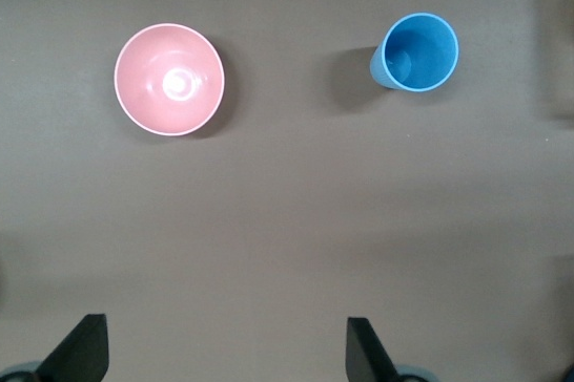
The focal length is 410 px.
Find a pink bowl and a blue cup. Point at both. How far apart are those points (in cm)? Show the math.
Pink bowl: at (169, 76), depth ≈ 53.7 cm
Blue cup: at (415, 58), depth ≈ 52.4 cm
Difference across the image ≈ 32.1 cm
Depth difference = 53.7 - 52.4 = 1.3 cm
Straight-line distance = sqrt(difference across the image^2 + depth difference^2) = sqrt(32.1^2 + 1.3^2) = 32.1 cm
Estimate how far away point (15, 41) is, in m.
0.55
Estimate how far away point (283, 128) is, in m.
0.56
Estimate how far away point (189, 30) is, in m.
0.49
